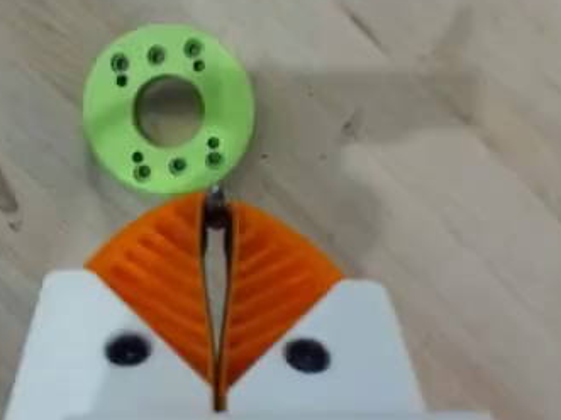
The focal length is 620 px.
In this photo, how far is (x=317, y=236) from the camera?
354mm

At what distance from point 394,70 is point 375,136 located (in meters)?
0.04

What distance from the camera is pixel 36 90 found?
319 mm

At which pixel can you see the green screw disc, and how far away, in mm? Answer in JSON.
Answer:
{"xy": [170, 110], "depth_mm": 327}

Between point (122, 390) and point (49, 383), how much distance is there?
0.01 meters

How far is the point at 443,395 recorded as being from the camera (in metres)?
0.38

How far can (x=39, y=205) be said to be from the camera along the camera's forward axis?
331 mm

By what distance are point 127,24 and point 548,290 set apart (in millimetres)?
277

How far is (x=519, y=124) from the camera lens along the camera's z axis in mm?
355

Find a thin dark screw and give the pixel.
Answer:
[217,227]

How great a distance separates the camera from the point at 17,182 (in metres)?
0.33

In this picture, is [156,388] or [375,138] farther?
[375,138]

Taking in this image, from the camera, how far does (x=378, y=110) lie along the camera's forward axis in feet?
1.13

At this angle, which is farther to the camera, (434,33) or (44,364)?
(434,33)

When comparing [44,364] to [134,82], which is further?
[134,82]

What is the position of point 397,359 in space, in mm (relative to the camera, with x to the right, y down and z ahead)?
(24, 31, 135)

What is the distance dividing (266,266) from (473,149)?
0.22m

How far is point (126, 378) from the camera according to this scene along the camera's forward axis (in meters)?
0.12

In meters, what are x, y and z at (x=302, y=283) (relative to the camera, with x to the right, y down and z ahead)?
(0.005, 0.018, 0.158)
